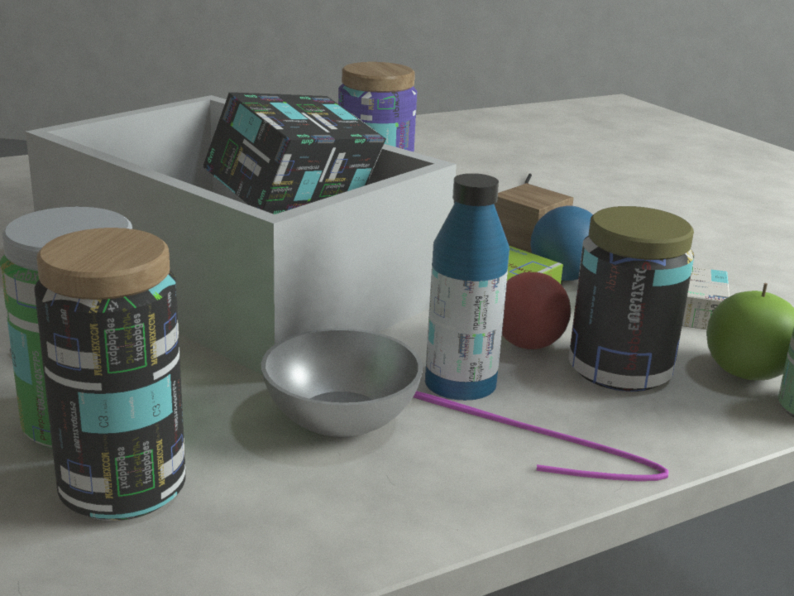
**Question:** Measure the straight-line distance from the jar near (112, 371) to the surface at (415, 169). (in cm) Tell me briefly.
**Answer:** My estimate is 37.3 centimetres.

**Question:** Measure the straight-line distance from the ball near (562, 237) to the surface at (278, 236). (in cm) Tell me briefly.
**Answer:** My estimate is 29.5 centimetres.

**Question:** Measure the straight-line distance from the surface at (447, 276) to the surface at (647, 369). (in cm) Tell me briefly.
**Answer:** My estimate is 16.3 centimetres.

**Question:** Measure the straight-line distance from the surface at (765, 193) to the surface at (516, 24). (in cm) Tell me briefly.
**Answer:** My estimate is 220.0 centimetres.

